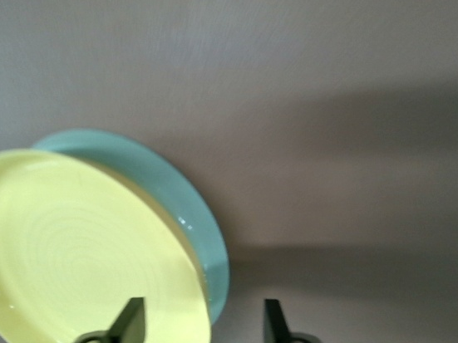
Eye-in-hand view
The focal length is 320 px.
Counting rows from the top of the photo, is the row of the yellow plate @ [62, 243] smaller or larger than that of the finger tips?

smaller

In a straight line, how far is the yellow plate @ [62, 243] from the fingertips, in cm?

approximately 12 centimeters

